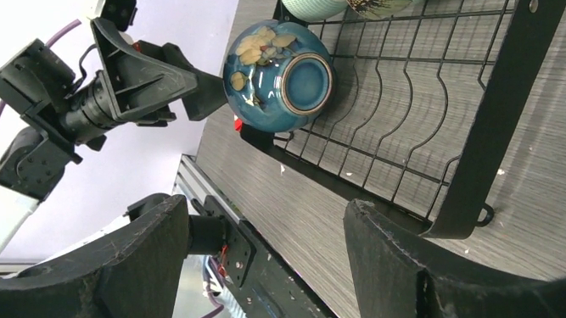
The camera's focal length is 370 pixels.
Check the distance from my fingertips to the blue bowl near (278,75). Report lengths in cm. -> ~21.6 cm
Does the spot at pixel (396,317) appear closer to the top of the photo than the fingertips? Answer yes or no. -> No
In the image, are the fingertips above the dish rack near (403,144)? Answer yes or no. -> No
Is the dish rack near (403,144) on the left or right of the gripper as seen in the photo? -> Right
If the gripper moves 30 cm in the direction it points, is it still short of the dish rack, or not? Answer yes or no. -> No
